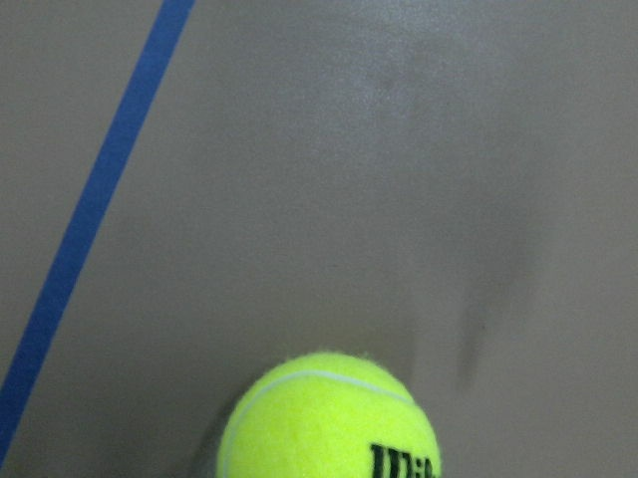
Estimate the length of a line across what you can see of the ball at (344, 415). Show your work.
True size: about 6.0 cm
Edges: (231, 415), (425, 415)
Size in pixels = 425 - 231 = 194 px
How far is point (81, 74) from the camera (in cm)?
16.4
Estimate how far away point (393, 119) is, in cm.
17.8
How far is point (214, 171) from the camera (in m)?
0.171
